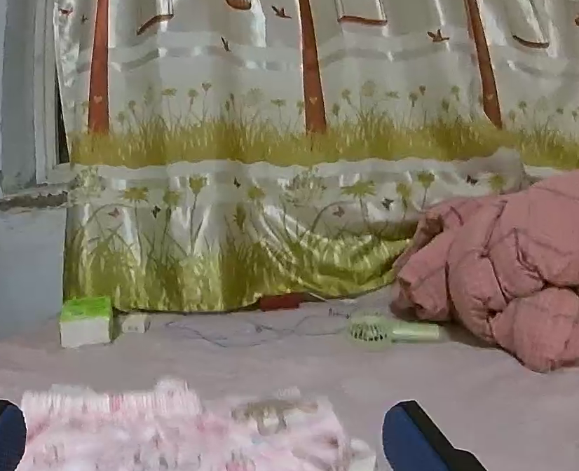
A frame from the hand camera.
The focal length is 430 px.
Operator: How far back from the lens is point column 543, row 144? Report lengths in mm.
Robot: 912 mm
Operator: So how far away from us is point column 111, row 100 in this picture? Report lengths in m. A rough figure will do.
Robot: 0.89 m
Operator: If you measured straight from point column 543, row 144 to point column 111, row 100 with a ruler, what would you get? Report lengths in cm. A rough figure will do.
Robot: 103 cm
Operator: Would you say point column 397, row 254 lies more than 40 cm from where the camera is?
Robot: yes
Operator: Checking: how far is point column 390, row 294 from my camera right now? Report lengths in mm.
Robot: 914 mm
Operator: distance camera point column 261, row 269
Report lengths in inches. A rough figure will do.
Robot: 38 in
